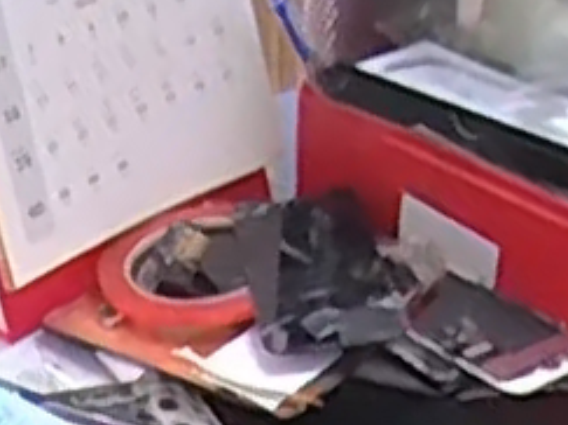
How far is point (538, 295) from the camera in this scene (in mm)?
689

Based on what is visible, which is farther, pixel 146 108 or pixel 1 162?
pixel 146 108

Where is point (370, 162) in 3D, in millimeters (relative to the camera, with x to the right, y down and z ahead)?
(45, -27, 740)

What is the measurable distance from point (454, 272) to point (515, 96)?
98 mm

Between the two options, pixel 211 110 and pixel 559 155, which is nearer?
pixel 559 155

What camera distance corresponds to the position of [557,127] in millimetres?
695

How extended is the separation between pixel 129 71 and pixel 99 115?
31mm

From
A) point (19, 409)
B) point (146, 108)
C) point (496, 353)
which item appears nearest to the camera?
point (19, 409)

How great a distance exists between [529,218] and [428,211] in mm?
67

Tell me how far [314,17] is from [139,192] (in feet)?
0.731

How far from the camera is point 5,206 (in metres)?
0.662

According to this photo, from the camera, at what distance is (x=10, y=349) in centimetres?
68.2

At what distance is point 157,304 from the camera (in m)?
0.673

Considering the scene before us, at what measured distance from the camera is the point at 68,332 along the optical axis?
68.4 cm

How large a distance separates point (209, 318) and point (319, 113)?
0.156 meters

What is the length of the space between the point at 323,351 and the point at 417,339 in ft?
0.148

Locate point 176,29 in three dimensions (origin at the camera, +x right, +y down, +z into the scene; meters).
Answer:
(-0.058, -0.099, 0.747)

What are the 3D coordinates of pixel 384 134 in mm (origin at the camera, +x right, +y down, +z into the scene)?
(51, -40, 722)

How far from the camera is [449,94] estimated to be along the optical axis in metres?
0.731

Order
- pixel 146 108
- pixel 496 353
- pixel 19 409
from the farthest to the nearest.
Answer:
pixel 146 108 → pixel 496 353 → pixel 19 409

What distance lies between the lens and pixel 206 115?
77.1 centimetres

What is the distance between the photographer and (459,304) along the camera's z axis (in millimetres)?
693

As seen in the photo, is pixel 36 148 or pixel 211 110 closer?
pixel 36 148
